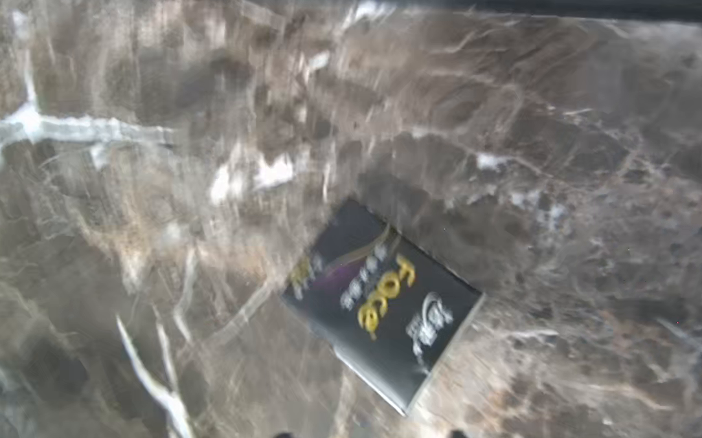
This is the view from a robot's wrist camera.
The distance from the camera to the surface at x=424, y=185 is 18.6 cm.
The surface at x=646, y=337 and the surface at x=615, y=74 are 9.7 cm apart.
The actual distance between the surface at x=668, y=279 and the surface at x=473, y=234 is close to 7.0 cm.
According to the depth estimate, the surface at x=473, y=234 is 17.7 cm from the camera.
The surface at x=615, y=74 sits 17.4 cm from the camera.
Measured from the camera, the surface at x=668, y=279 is 15.5 cm away.
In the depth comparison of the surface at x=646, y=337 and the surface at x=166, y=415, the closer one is the surface at x=646, y=337.
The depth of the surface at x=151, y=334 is 20.6 cm.
